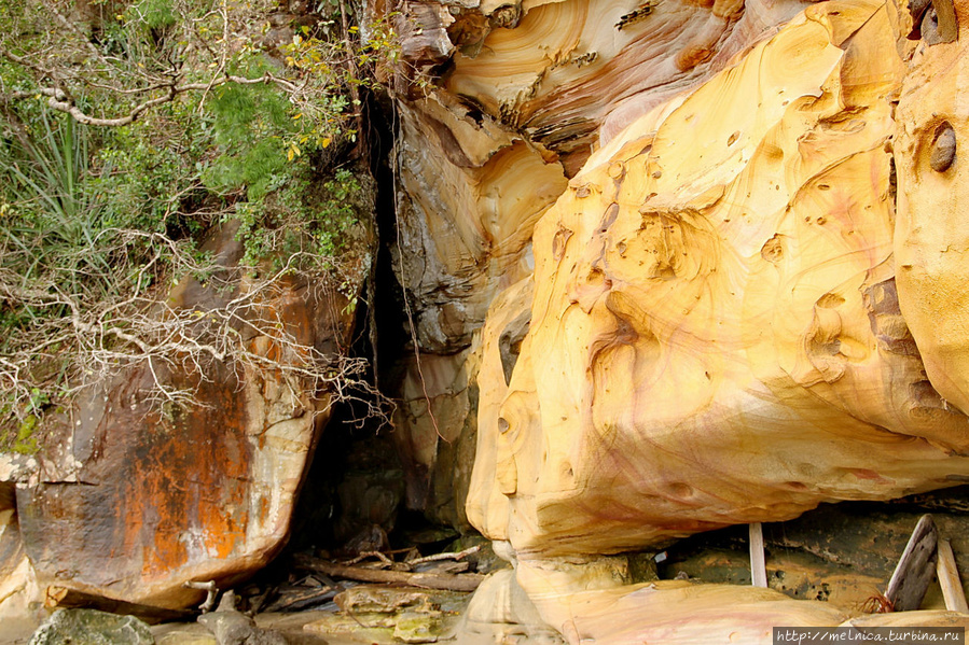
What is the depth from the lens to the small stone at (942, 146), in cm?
207.0
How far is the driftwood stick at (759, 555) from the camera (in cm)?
439.5
